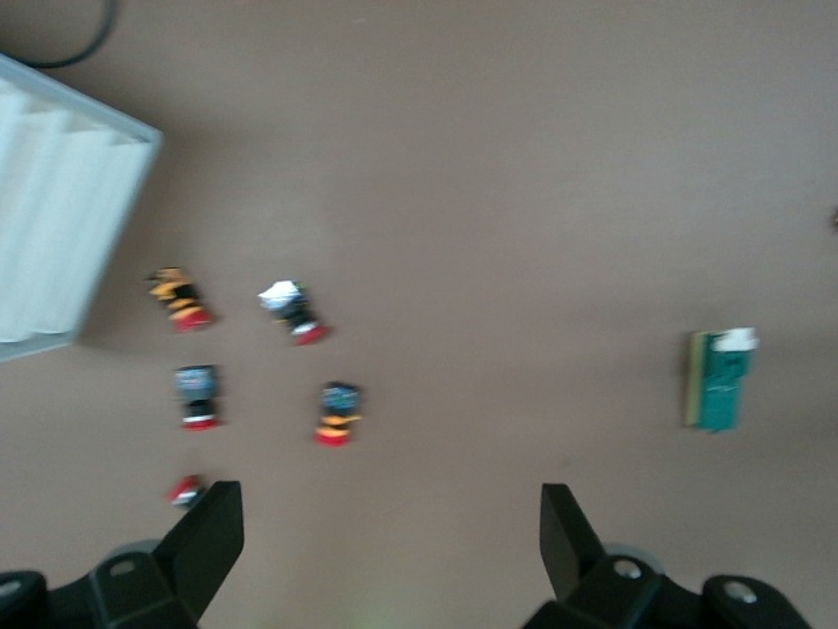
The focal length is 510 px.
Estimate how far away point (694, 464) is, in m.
0.663
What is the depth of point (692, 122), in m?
0.607
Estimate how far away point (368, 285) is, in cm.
62.8
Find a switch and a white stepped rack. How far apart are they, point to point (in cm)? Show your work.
Switch: at (719, 380), depth ~ 61.2 cm
White stepped rack: at (53, 223), depth ~ 51.4 cm
Gap across the image ~ 75.8 cm
Depth gap = 61.2 - 51.4 = 9.8 cm
Distance = sqrt(gap across the image**2 + depth gap**2) = sqrt(75.8**2 + 9.8**2) = 76.4 cm
